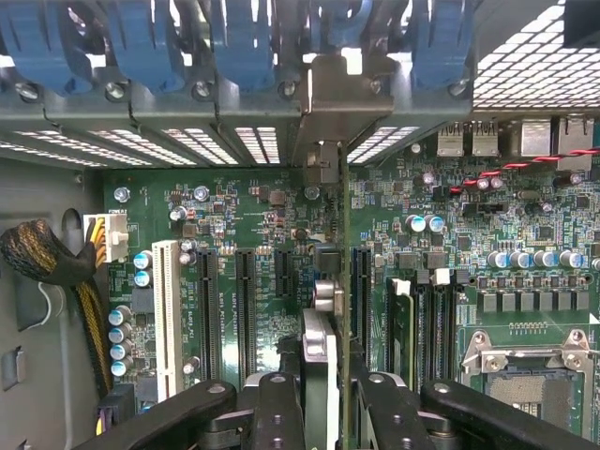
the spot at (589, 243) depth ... 8.0 inches
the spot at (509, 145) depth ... 7.1 inches
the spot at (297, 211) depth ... 7.8 inches
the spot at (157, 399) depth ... 7.7 inches
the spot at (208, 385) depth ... 3.8 inches
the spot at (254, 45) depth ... 2.9 inches
